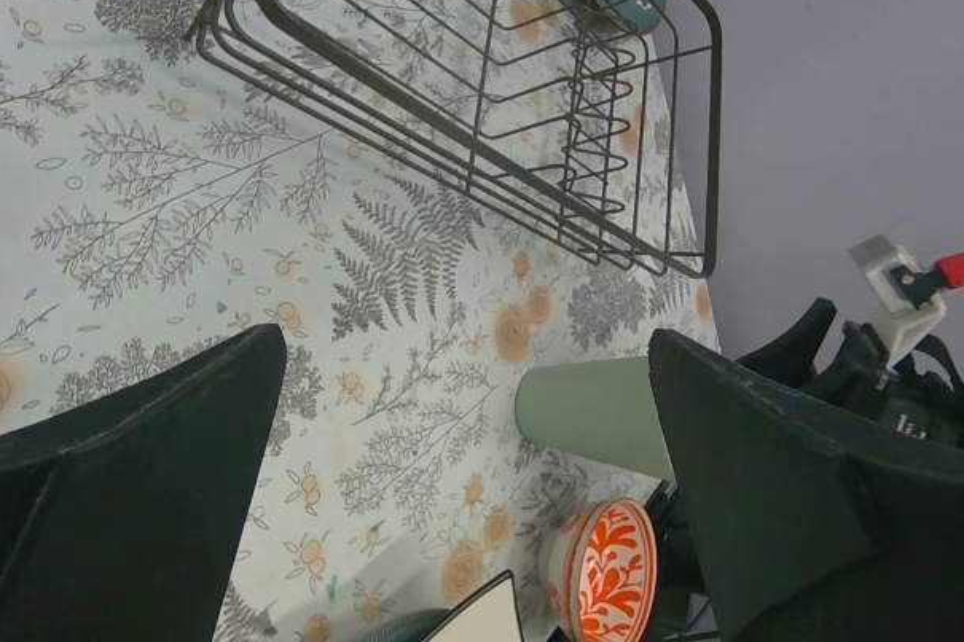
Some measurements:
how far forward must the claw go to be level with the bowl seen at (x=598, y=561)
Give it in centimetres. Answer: 5.8 cm
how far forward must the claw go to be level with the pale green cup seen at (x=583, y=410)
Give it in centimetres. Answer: 11.7 cm
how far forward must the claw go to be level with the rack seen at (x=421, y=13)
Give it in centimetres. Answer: 33.5 cm
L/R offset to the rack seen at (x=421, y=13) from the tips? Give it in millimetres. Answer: 35 mm to the left
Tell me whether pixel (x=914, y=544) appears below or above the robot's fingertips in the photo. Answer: Below
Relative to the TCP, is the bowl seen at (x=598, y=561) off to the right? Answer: Yep
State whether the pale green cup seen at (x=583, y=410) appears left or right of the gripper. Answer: Right
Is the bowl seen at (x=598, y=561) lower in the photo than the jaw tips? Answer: Yep
